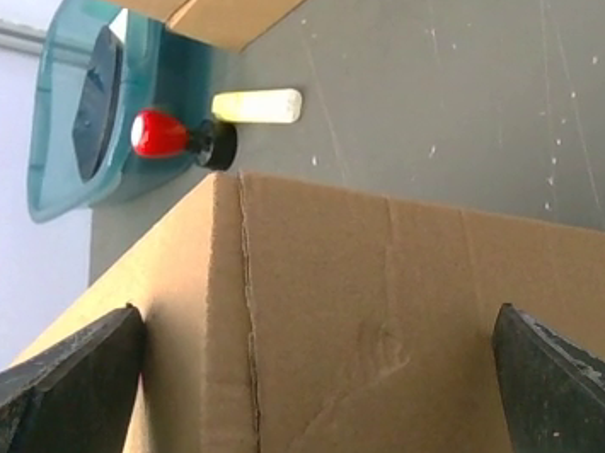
Distance from the fingertips to the paper box at pixel (x=476, y=331): 3 centimetres.
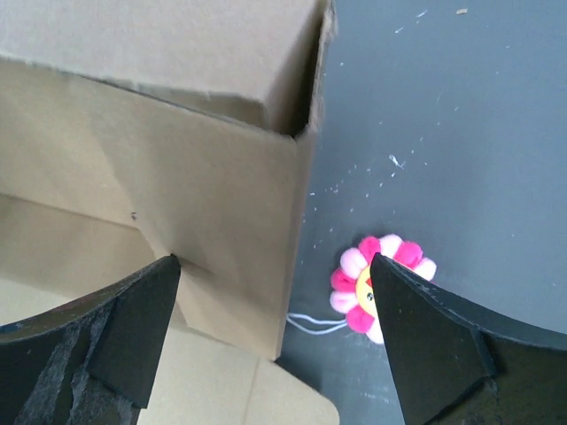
Distance from the fingertips to the pink flower toy at pixel (x=345, y=281): 10 centimetres.
